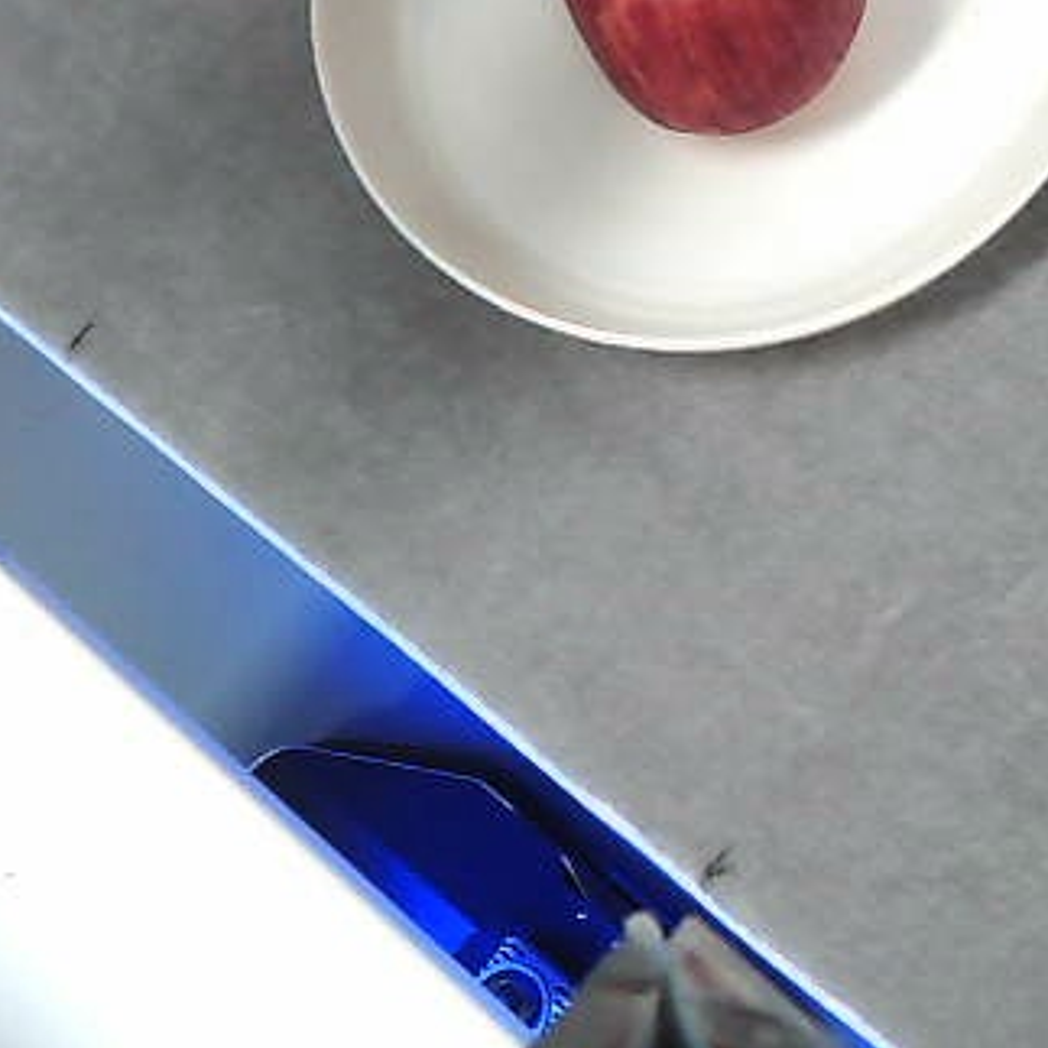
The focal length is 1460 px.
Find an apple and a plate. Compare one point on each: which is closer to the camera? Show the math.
Apple: pixel (718, 17), depth: about 31.5 cm
Plate: pixel (618, 228), depth: about 36.5 cm
Compare the depths: 31.5 < 36.5
Closer to the camera: apple
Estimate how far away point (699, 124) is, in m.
0.348
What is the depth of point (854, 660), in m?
0.341
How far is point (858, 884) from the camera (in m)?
0.331
